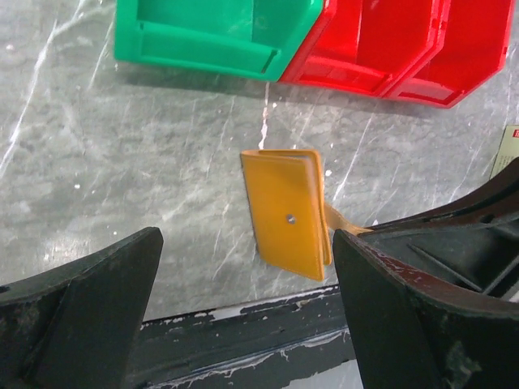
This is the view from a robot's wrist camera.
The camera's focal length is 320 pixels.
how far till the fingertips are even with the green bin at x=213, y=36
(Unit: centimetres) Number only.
13.1
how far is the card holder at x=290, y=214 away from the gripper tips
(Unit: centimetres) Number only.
11.0
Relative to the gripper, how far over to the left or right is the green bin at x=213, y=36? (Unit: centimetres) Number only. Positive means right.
-3.2
